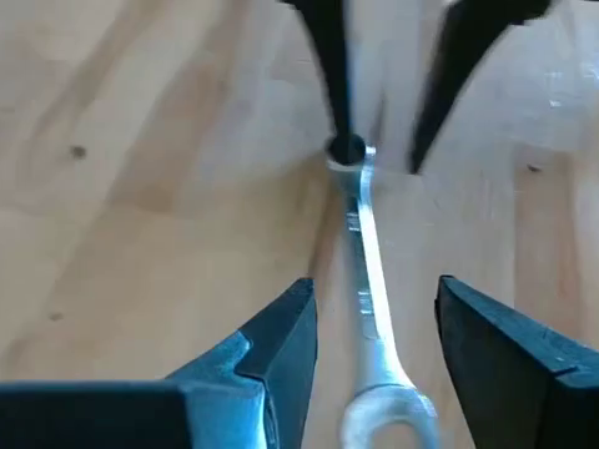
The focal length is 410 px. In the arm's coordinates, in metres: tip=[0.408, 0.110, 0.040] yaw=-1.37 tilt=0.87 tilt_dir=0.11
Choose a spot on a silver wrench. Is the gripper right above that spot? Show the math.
Silver wrench: pixel (388, 403)
Spot straight below the gripper: (356, 339)
Gap right in the image ≈ 0.012 m
Gap up in the image ≈ -0.023 m
Image right, in the arm's axes = (cos(yaw), sin(yaw)) = (cos(-1.37), sin(-1.37)) = (0.199, -0.980)
Image up, in the arm's axes = (-sin(yaw), cos(yaw)) = (0.980, 0.199)
Move = gap right × image right + gap up × image up = 0.012 × (0.199, -0.980) + (-0.023) × (0.980, 0.199) = (-0.020, -0.016) m
New position = tip + move = (0.408, 0.110) + (-0.020, -0.016) = (0.388, 0.094) m
Distance to move = √((-0.020)² + (-0.016)²) = 0.026 m
Lined up (within 0.02 m)? 0.026 ≥ 0.02, so no
